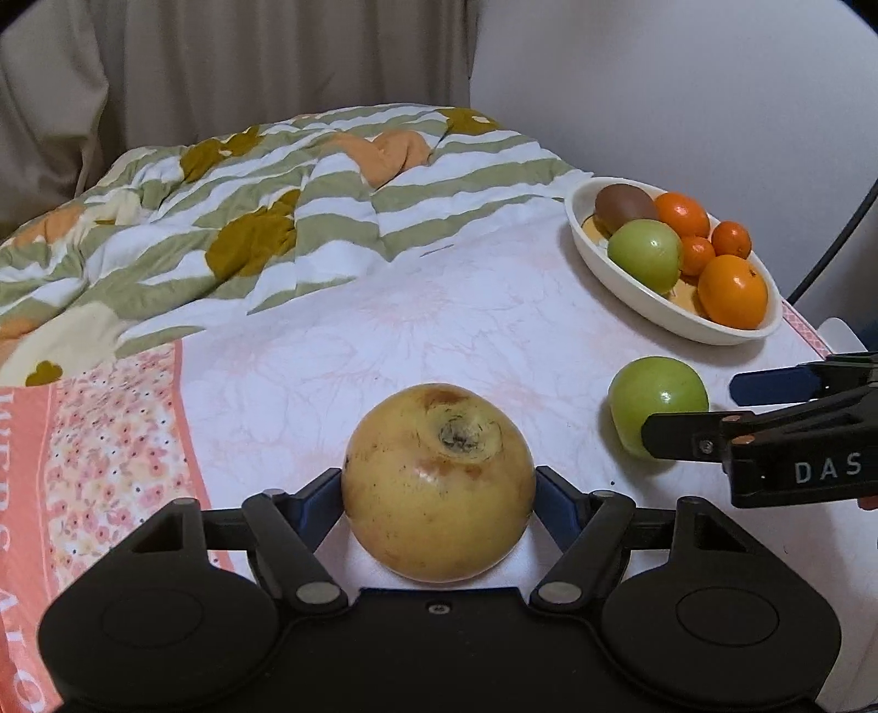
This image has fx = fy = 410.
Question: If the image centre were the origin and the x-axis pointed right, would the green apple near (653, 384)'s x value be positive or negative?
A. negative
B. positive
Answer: B

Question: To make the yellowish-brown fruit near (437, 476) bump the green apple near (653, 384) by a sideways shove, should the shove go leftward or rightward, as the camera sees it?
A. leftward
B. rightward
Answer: B

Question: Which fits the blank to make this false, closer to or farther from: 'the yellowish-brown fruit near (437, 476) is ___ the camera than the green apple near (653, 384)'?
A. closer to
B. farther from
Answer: B

